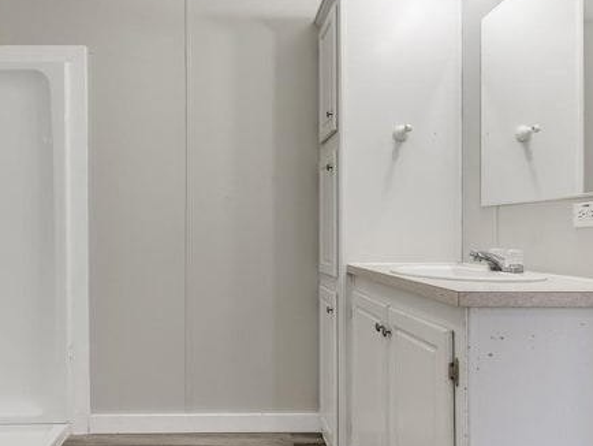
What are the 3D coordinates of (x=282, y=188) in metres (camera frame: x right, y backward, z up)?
(-0.07, -2.90, 0.17)

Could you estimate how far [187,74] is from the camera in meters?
2.88

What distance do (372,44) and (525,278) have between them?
124 centimetres

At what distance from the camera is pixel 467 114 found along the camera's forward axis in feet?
7.78

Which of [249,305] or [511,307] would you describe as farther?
[249,305]

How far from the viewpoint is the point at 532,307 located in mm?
1259

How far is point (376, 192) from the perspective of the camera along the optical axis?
241 centimetres

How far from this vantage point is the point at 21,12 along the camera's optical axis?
2860 millimetres

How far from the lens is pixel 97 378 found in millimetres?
2880

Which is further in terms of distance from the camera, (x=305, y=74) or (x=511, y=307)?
(x=305, y=74)

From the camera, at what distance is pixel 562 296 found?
126cm

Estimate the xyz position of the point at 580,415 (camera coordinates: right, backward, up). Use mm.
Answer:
(604, -1280, -409)

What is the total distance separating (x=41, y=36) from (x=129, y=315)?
1403mm

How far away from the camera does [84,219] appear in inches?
112

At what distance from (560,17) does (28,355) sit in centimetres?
279

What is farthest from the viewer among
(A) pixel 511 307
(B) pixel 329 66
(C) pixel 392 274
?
(B) pixel 329 66

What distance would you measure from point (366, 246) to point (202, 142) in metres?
1.00

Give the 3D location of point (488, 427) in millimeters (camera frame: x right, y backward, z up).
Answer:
(410, -1283, -436)

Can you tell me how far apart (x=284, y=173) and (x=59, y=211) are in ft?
3.57

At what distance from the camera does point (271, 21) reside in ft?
9.48

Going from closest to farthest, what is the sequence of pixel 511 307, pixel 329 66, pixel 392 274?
1. pixel 511 307
2. pixel 392 274
3. pixel 329 66

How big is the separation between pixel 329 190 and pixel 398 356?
99cm
